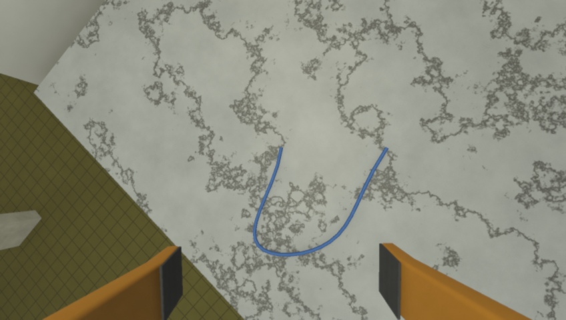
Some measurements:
**Question:** sideways offset point (364, 201) vs gripper
Options: 107 mm right | 107 mm left
**Answer:** 107 mm right

**Question:** How far past the fingertips, in the pointing direction, is point (314, 45)?
Options: 177 mm | 259 mm
**Answer:** 259 mm

**Question:** Which gripper-frame move puts the fingers right at point (558, 86)?
Options: 323 mm right; 124 mm up; 197 mm forward | 323 mm left; 124 mm down; 197 mm forward | 323 mm left; 124 mm up; 197 mm forward | 323 mm right; 124 mm down; 197 mm forward
**Answer:** 323 mm right; 124 mm up; 197 mm forward

**Question:** How far forward is point (364, 201), measured from the fingertips along where the gripper points?
Options: 222 mm | 414 mm
**Answer:** 222 mm

**Question:** Relative to the hand, does point (314, 45) fall on the left or right?
Options: left | right
**Answer:** right

**Question:** Does pointing the jaws straight at point (314, 45) require an upward or a downward shift in the gripper camera image?
Options: up | down
**Answer:** up

